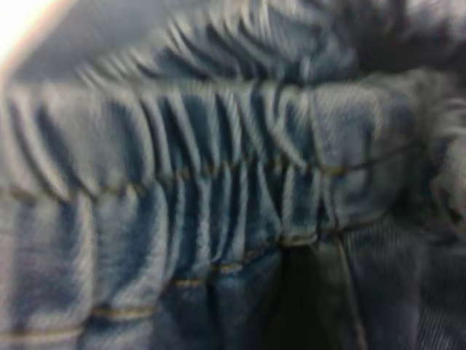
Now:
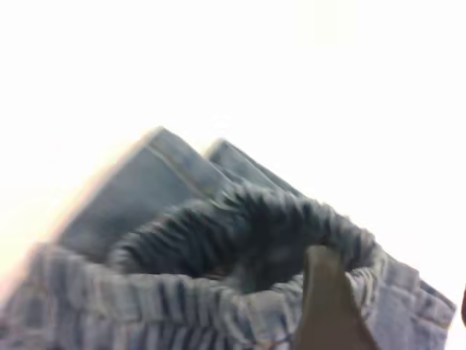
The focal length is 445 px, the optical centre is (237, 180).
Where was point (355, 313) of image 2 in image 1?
on the gripper
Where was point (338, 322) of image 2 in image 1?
on the gripper
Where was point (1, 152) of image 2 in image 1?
out of view
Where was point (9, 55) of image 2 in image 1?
out of view
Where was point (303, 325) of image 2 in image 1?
on the gripper
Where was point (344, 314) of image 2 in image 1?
on the gripper
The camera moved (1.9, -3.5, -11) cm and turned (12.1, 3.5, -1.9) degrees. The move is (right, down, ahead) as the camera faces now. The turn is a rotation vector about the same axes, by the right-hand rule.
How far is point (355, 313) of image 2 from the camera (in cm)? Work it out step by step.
Match in image 1: it moves with the camera, so can't triangulate
Depth by eye ≈ 9.3 cm
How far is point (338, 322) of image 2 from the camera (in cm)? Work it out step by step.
Match in image 1: it moves with the camera, so can't triangulate
Depth by eye ≈ 8.8 cm
